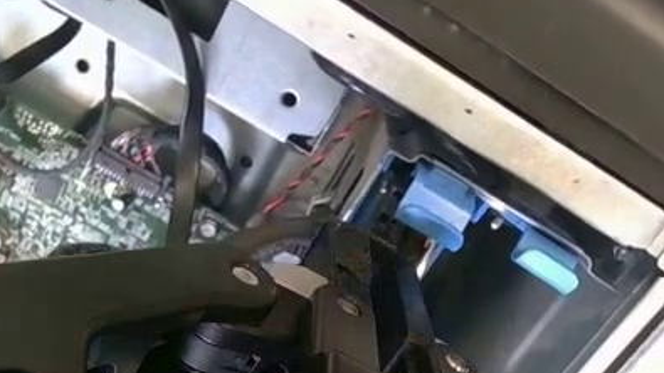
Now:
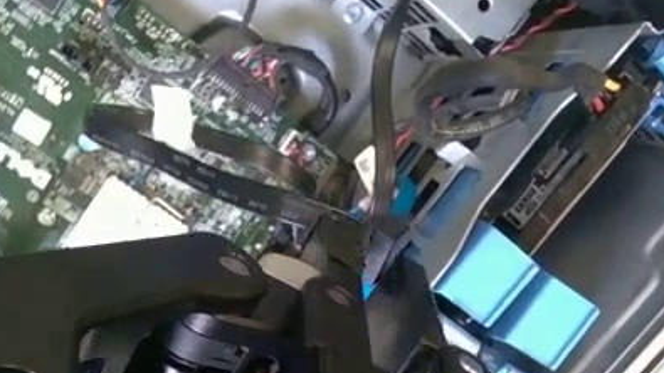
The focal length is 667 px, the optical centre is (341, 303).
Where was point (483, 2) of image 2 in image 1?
[287, 97]
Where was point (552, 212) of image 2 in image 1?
hidden
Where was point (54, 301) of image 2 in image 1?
on the gripper
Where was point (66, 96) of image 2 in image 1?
out of view
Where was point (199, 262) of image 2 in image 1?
on the gripper
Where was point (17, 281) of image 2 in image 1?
on the gripper
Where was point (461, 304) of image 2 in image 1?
out of view
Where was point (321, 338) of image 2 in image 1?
on the gripper
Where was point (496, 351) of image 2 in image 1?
out of view
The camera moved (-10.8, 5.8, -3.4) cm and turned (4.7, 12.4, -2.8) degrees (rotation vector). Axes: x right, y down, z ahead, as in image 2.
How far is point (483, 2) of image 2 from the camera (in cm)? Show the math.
Match in image 1: (287, 97)
Lens distortion: small
With the camera's turn undone = (287, 97) rotated by (-4.7, -12.4, 2.8) degrees = (149, 143)
Parallax in x = 149 - 483 = -334 px
Pixels from centre = 149 - 341 = -192 px
Depth = (focal length × move right - pixels from centre × move ahead) / parallax = (667 × (-10.8) - (-192) × (-3.4)) / (-334) = (-7203.6 - 652.8) / (-334) = -7856.4 / (-334) = 23.5 cm
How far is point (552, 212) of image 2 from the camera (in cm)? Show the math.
Match in image 1: hidden, so can't triangulate
Depth by eye ≈ 21.0 cm
